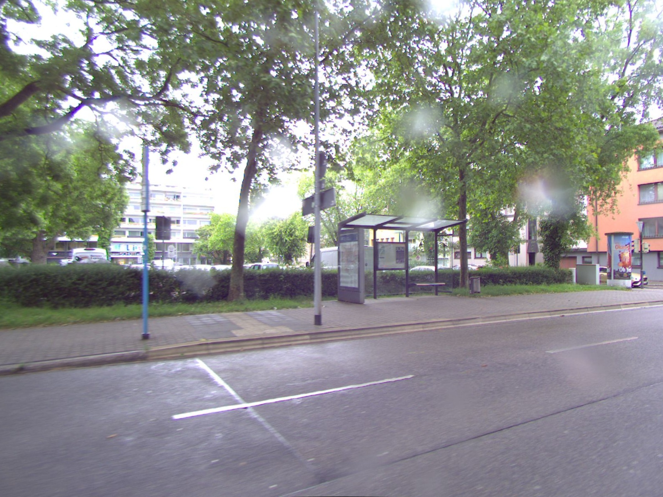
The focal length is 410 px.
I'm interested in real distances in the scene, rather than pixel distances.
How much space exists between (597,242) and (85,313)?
40.2 m

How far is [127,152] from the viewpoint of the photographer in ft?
76.1

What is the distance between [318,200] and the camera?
9.39m

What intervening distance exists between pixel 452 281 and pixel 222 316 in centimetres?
1294

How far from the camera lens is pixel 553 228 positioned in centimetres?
2296

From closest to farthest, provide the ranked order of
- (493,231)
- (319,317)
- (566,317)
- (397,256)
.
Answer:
(319,317), (566,317), (397,256), (493,231)

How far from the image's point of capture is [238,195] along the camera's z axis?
13.5 m

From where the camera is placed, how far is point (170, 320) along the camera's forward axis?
358 inches

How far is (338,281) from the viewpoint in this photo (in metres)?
13.9

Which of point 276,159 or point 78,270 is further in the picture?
point 276,159

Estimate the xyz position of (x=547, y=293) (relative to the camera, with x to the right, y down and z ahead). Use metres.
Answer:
(8.50, 1.68, 15.81)

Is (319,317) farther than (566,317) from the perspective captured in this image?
No

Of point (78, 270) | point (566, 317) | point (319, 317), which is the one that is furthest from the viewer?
point (78, 270)

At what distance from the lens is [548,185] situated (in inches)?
866

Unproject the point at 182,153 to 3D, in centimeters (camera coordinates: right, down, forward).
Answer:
(-809, -499, 2250)

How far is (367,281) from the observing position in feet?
58.0

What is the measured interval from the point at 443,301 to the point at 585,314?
397cm

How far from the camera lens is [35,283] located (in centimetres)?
1132

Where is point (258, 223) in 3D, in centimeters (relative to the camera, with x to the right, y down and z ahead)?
(-1180, -393, 6669)

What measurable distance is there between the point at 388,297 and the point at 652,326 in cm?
721

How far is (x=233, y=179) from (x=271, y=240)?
50.1 meters

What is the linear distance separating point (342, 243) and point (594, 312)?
790 cm

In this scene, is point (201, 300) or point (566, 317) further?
point (201, 300)
